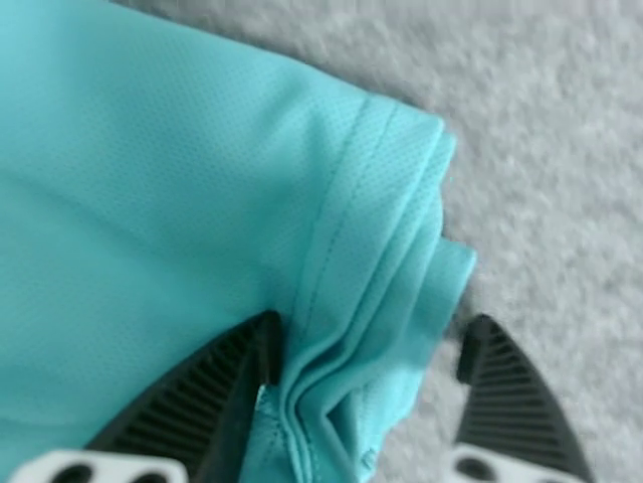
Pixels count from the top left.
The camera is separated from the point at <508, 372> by 95 millimeters.
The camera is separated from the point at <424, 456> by 119 millimeters.
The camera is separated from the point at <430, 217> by 105 millimeters.
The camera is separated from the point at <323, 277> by 108 millimeters.
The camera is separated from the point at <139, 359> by 114 millimeters.
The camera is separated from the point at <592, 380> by 116 millimeters.
